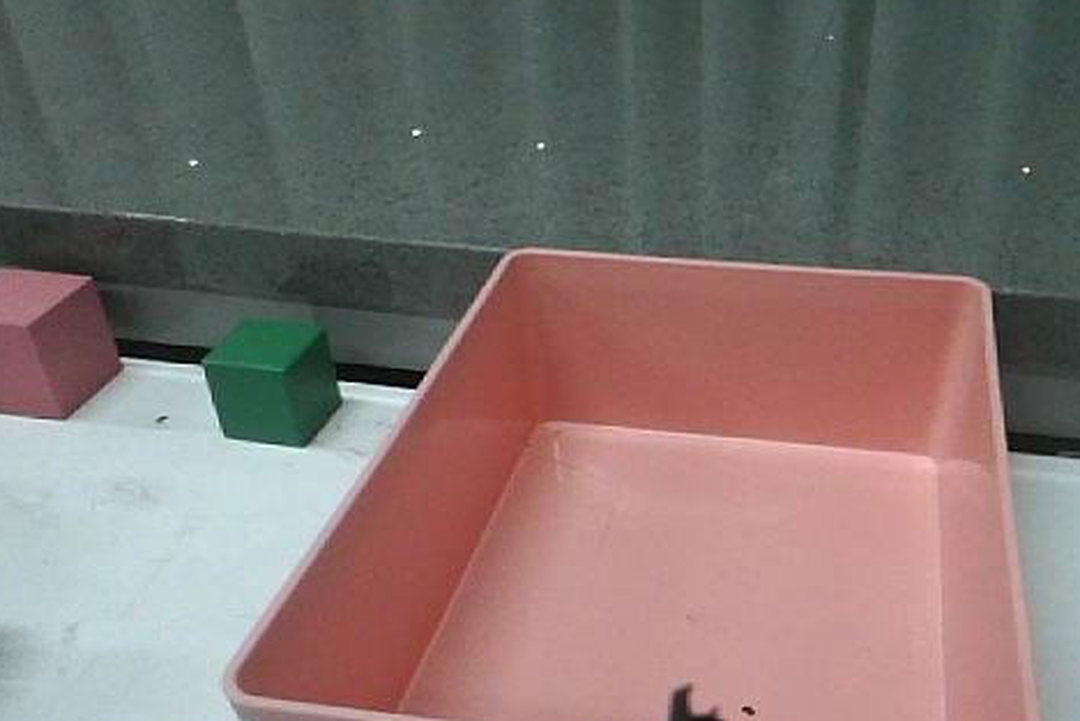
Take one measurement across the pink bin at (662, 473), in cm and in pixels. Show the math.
Actual size ≈ 23.6 cm
Edge pixels: (325, 534), (1026, 639)
Size in the image = √((1026 − 325)² + (639 − 534)²) = 709 px
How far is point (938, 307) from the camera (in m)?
0.544
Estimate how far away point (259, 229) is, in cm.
62.3
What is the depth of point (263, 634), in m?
0.355
